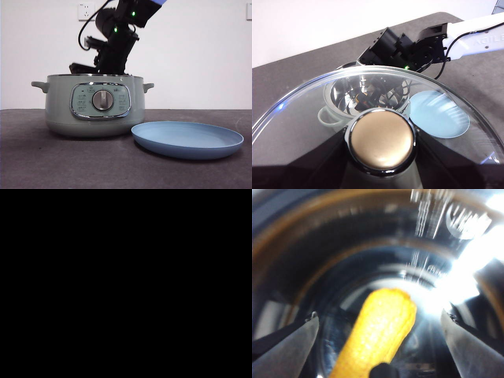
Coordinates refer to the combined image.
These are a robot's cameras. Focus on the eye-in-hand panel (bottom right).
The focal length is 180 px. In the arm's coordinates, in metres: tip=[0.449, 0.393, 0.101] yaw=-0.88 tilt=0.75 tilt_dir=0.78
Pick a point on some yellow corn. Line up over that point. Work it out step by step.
Yellow corn: at (381, 327)
Where the gripper would land: (380, 317)
Error right in the image ≈ 0.002 m
Error up in the image ≈ -0.009 m
Image right, in the arm's axes = (cos(yaw), sin(yaw)) = (cos(-0.88), sin(-0.88)) = (0.637, -0.771)
Image up, in the arm's axes = (-sin(yaw), cos(yaw)) = (0.771, 0.637)
Move = error right × image right + error up × image up = 0.002 × (0.637, -0.771) + (-0.009) × (0.771, 0.637) = (-0.006, -0.007) m
New position = tip + move = (0.449, 0.393) + (-0.006, -0.007) = (0.443, 0.386) m
Distance to move = √((-0.006)² + (-0.007)²) = 0.009 m
Lined up already (within 0.02 m)? 0.009 < 0.02, so yes
